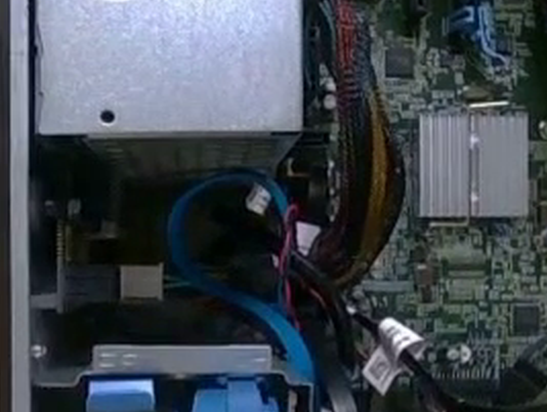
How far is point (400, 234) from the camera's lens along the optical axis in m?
0.341

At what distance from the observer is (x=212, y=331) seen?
0.252 m

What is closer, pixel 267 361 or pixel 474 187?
pixel 267 361

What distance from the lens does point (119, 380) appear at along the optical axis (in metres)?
0.194

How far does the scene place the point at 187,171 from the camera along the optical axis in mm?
243

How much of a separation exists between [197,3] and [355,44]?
0.288ft

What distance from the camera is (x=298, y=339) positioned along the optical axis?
246mm

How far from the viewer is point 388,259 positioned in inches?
13.39

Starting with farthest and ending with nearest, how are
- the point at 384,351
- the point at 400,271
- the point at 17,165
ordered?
1. the point at 400,271
2. the point at 384,351
3. the point at 17,165

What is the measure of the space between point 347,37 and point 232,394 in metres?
0.129

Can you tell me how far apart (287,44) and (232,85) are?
0.053 ft

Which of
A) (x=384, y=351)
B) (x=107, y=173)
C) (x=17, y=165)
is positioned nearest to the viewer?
(x=17, y=165)

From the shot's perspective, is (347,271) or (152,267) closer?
(152,267)

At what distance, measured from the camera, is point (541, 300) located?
346 millimetres

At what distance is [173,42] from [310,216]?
136 millimetres

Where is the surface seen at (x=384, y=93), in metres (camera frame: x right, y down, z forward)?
(0.044, -0.046, 0.345)

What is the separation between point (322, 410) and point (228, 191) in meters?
0.078

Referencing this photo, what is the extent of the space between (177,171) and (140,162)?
18mm

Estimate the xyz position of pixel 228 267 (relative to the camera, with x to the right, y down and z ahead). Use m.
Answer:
(-0.015, 0.021, 0.268)

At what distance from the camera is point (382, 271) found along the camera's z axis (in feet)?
1.114

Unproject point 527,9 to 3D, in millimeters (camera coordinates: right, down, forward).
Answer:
(102, -79, 352)

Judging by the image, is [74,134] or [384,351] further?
[384,351]

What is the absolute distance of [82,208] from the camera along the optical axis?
21.8 cm
